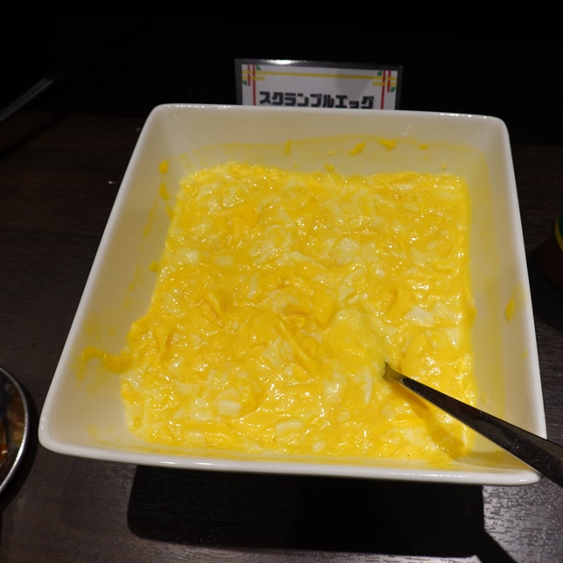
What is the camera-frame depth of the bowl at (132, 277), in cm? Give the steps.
Edges: (44, 401), (543, 398)
Real span across the view ~ 29.4 cm
Apparent span = sqrt((543 - 44)**2 + (401 - 398)**2) = 499 px
Focal length ~ 580 px
Depth = focal length * real span / apparent span = 580 * 29.4 / 499 = 34.2 cm
